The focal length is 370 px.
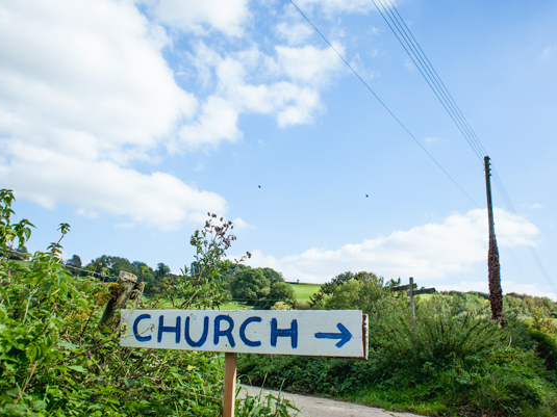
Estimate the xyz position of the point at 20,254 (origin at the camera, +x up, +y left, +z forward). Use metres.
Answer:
(-0.31, 1.74, 2.44)

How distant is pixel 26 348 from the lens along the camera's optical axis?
69.4 inches

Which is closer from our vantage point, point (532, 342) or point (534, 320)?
point (532, 342)

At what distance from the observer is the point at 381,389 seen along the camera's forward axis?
8.33 metres

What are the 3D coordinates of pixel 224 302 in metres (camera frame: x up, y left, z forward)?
(-1.06, 0.61, 4.18)

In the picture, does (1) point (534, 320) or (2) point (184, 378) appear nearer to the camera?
(2) point (184, 378)

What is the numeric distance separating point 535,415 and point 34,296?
324 inches

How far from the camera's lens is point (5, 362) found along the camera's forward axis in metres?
1.69

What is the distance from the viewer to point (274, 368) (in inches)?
394

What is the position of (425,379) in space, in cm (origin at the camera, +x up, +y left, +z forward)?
(-363, -310, 800)

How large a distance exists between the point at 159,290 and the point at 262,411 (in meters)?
2.33

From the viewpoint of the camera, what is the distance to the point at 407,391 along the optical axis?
25.9 ft

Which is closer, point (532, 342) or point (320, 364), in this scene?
point (320, 364)

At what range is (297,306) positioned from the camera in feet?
83.4

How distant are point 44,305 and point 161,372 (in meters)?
1.16

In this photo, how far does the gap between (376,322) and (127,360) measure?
325 inches

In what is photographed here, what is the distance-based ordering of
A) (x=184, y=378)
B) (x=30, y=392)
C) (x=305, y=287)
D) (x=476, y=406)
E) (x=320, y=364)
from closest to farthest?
(x=30, y=392) → (x=184, y=378) → (x=476, y=406) → (x=320, y=364) → (x=305, y=287)

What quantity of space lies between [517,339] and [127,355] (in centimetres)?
1358

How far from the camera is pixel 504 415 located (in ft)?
22.3

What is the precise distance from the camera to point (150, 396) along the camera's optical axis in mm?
2710

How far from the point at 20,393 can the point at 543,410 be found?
338 inches

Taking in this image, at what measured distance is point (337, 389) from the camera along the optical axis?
349 inches

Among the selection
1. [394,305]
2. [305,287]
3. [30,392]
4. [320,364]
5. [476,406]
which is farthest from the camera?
[305,287]
